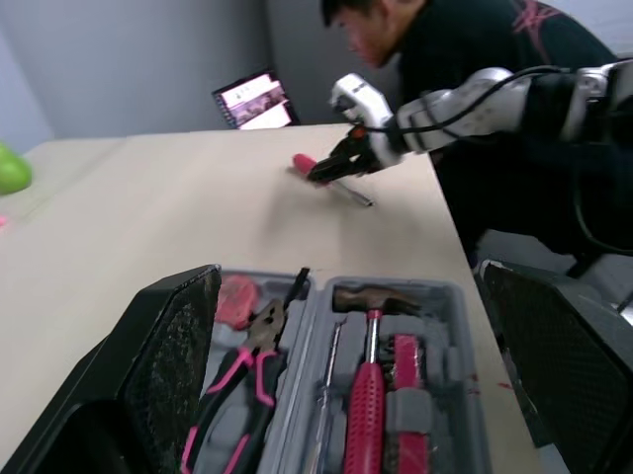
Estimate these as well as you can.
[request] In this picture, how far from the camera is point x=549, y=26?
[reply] About 714mm.
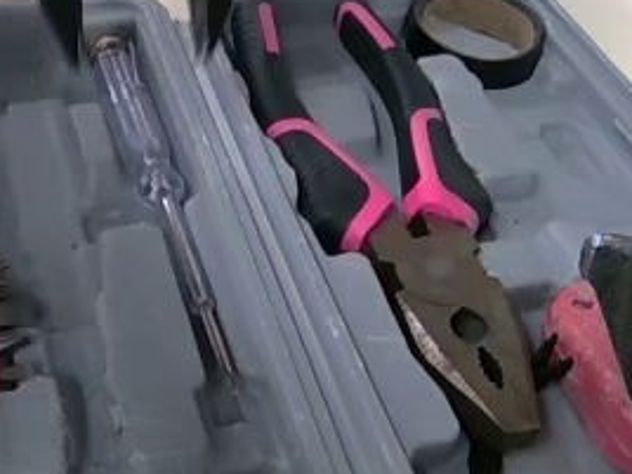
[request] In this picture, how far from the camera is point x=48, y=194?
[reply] About 238mm.
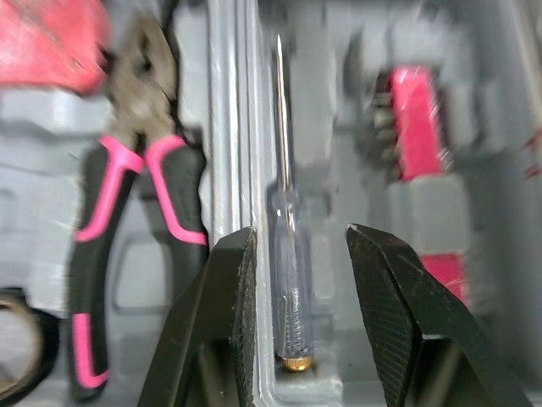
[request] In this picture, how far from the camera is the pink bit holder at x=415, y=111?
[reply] About 134mm.
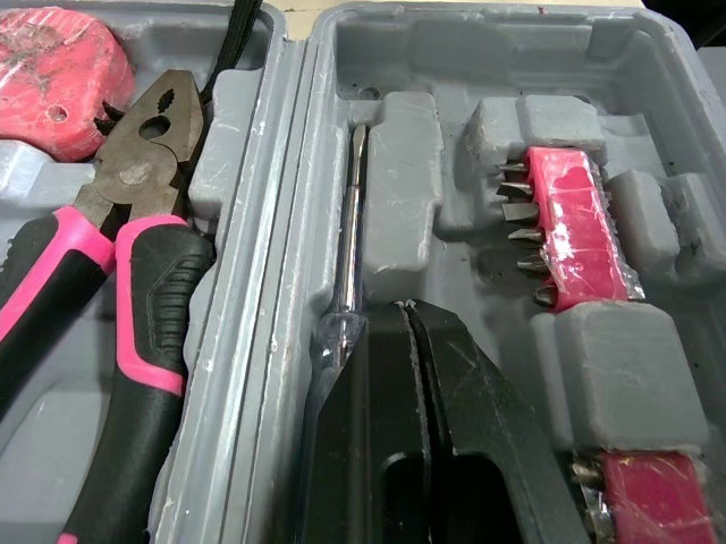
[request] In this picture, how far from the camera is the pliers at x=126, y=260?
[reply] About 100mm.
